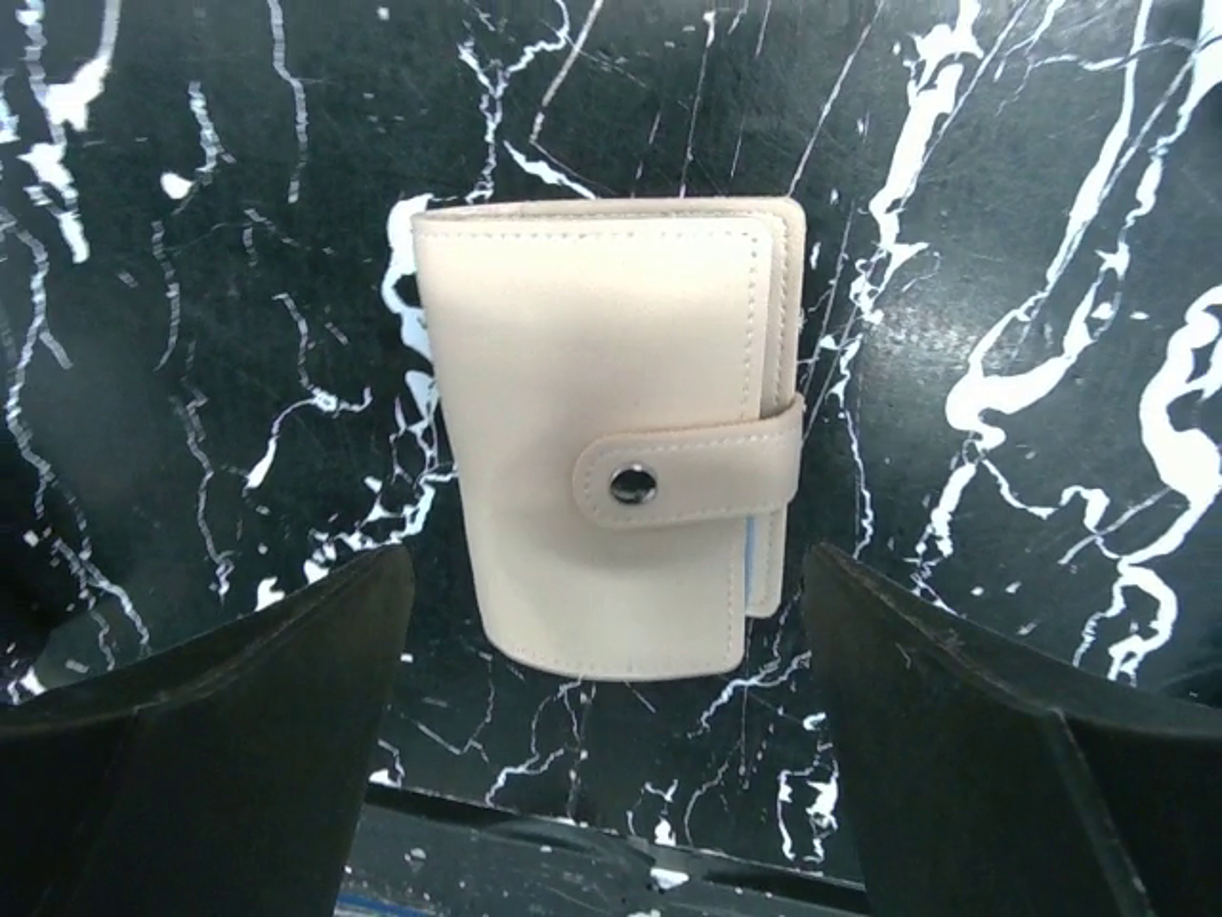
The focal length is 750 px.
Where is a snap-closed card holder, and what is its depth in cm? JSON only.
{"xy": [613, 339], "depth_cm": 14.8}
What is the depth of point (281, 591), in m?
0.225
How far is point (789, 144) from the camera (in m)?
0.146
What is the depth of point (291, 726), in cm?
9.2
